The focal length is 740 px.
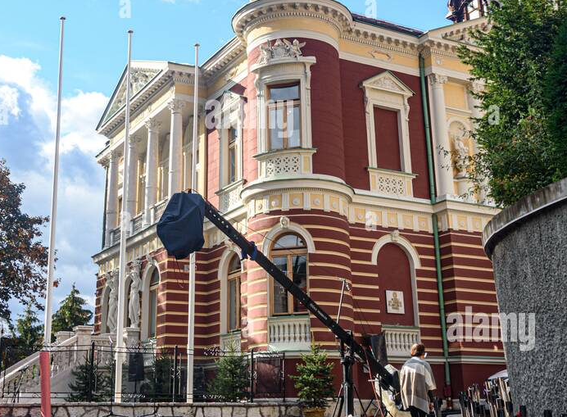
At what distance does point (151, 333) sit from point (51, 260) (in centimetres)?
1553

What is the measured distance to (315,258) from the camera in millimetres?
25188

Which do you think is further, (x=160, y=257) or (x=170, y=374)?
(x=160, y=257)

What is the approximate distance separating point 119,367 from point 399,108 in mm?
14982

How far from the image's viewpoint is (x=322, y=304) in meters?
25.2

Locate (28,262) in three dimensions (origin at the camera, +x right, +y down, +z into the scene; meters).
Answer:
(-13.36, 2.82, 38.67)

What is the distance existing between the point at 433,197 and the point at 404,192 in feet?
4.49

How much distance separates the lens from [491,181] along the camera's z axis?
1015 centimetres

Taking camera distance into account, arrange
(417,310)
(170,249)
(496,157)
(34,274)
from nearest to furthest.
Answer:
(496,157) < (170,249) < (417,310) < (34,274)

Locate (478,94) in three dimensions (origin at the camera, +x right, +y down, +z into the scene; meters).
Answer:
(2.92, -1.71, 11.18)

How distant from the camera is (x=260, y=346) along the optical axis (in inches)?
973

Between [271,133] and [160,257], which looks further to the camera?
[160,257]

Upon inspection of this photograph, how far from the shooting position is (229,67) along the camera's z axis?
30225mm

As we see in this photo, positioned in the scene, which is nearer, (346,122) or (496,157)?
(496,157)

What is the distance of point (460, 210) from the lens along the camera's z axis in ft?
96.1

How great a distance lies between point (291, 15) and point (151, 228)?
39.3 ft

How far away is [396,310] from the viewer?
27.7 metres

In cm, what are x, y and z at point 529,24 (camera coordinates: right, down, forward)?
(333, -249, 1009)

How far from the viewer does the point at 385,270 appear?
28.1 metres

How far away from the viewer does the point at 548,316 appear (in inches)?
315

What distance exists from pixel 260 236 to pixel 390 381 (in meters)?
10.6

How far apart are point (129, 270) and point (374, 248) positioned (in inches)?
506

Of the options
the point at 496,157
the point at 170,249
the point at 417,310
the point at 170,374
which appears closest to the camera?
the point at 496,157
